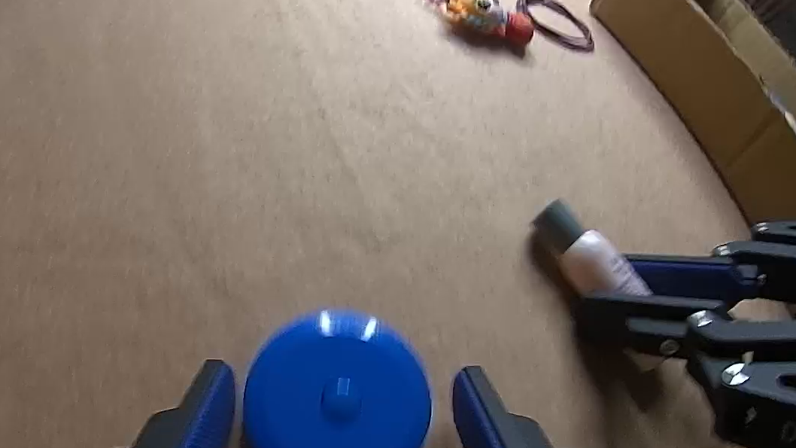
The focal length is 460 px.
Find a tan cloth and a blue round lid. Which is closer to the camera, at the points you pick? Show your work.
Tan cloth: at (63, 178), depth ≈ 14.4 cm
Blue round lid: at (335, 409), depth ≈ 10.8 cm
Compare the depths: 10.8 < 14.4
Closer to the camera: blue round lid
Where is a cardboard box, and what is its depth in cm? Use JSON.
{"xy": [719, 83], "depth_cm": 18.9}
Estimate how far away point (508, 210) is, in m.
0.17
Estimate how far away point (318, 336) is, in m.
0.12
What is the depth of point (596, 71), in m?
0.23
